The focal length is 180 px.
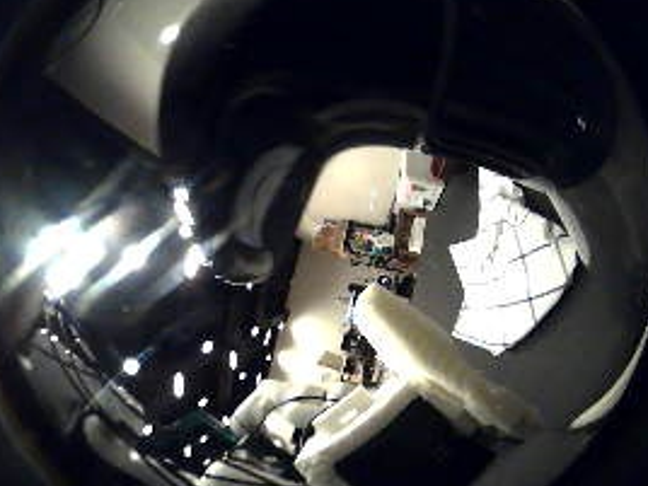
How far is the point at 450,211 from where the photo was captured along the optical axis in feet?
1.88

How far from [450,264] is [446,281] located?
5.5cm

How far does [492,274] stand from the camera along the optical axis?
256 mm

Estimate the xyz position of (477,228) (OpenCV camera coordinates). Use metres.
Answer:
(0.380, -0.031, 0.372)

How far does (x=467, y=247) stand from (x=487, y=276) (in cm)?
13.5

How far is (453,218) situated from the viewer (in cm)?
54.3

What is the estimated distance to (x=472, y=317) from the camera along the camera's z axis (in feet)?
0.94

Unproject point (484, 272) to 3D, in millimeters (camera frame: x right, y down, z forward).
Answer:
(315, 62, 288)

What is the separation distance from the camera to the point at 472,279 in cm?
33.6

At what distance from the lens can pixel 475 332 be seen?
0.26m

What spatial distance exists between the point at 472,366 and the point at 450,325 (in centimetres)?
15.6

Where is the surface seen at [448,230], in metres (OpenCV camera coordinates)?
(0.437, -0.037, 0.572)

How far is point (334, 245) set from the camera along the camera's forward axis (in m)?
2.83

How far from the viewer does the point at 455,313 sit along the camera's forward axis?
1.288 ft

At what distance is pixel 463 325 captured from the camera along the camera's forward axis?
0.31 metres
